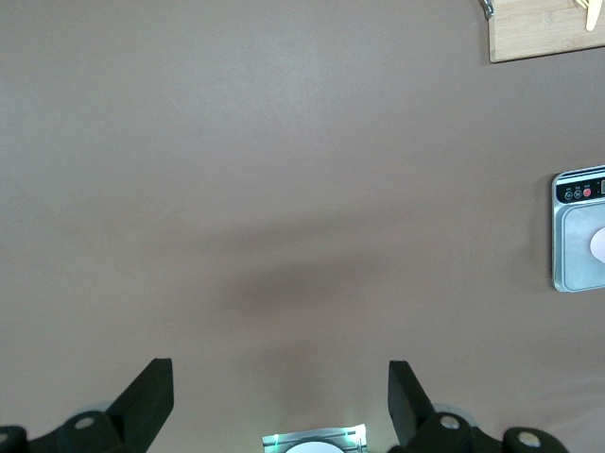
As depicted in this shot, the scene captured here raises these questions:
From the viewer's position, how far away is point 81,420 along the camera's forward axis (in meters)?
0.103

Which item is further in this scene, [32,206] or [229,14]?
[32,206]

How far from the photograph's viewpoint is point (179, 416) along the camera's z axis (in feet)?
2.158

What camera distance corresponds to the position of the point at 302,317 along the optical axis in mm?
621

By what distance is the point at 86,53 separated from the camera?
51.4 centimetres

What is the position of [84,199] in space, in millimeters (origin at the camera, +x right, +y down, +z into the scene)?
(-341, -48, 562)

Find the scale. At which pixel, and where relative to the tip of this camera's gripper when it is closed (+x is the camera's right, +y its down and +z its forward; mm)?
(579, 236), offset (440, -53, 406)

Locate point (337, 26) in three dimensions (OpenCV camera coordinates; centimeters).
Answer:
(4.5, -29.1, 51.8)

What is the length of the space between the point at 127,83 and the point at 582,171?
69.9cm

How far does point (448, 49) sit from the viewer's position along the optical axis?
1.742ft

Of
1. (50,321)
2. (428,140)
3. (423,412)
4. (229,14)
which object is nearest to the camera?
(423,412)

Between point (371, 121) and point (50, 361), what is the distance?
0.669 m

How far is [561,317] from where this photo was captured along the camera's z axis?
25.14 inches

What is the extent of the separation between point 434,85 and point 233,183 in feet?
1.099

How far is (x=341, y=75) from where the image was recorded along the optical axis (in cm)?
53.4

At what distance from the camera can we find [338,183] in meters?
0.571

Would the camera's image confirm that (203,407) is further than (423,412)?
Yes

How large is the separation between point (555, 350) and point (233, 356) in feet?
1.884
